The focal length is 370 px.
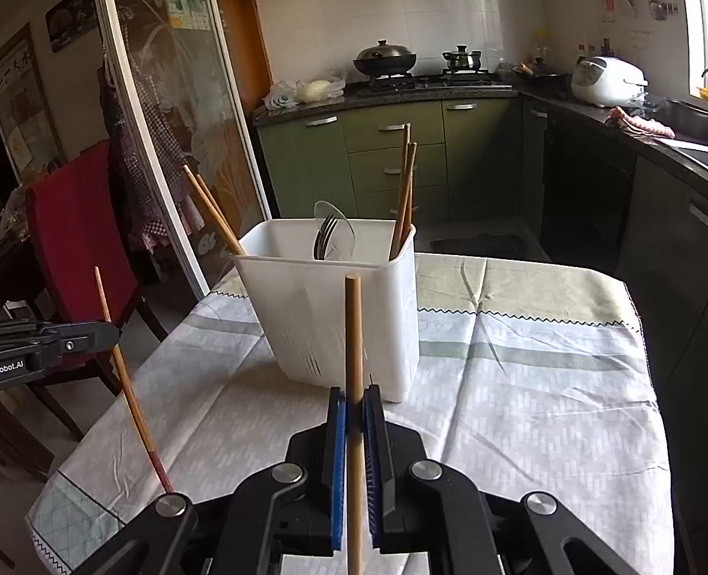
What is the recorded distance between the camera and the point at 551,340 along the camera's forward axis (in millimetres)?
360

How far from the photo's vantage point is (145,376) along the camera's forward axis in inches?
16.36

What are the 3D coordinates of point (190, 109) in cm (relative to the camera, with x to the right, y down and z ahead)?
(-54.8, -61.2, 106.7)

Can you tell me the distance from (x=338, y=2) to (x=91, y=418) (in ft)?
8.183

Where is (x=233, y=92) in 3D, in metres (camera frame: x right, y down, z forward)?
(-0.524, -0.866, 1.413)

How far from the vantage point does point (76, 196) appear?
2.759 feet

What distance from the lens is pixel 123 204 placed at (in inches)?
51.17

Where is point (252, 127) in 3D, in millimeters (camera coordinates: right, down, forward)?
(-481, -775, 1619)

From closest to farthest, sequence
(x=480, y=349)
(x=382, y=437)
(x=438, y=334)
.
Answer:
(x=382, y=437), (x=480, y=349), (x=438, y=334)

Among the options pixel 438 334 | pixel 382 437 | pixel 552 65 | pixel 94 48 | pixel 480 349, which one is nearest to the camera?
pixel 382 437

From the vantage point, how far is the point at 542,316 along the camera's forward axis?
39.1 cm

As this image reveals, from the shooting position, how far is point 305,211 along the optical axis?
1903 millimetres

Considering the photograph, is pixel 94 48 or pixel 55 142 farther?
pixel 55 142

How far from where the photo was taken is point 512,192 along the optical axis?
70.12 inches

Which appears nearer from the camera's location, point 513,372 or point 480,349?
point 513,372

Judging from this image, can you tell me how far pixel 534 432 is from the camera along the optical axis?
0.279m

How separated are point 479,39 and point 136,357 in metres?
2.563

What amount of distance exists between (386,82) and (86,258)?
5.217 ft

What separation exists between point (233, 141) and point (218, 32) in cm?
52.2

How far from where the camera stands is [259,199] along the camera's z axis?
1682 millimetres

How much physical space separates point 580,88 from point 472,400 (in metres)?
1.457

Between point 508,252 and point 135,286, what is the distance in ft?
5.528

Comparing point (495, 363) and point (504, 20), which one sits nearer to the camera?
point (495, 363)
